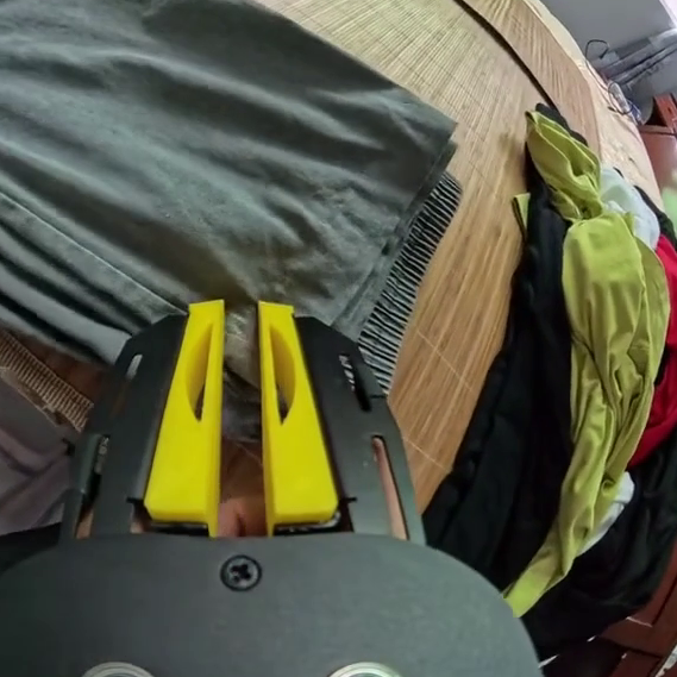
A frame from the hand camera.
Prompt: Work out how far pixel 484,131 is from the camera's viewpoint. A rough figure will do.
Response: Pixel 484,131 sits about 36 centimetres away.

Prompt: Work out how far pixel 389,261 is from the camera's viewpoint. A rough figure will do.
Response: Pixel 389,261 sits about 21 centimetres away.

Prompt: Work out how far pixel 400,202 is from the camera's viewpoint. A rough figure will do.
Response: Pixel 400,202 sits about 21 centimetres away.

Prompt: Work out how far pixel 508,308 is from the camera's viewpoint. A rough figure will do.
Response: Pixel 508,308 sits about 34 centimetres away.

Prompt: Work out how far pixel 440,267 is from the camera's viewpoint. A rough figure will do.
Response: Pixel 440,267 sits about 29 centimetres away.

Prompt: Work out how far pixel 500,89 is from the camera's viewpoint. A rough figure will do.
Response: Pixel 500,89 sits about 40 centimetres away.

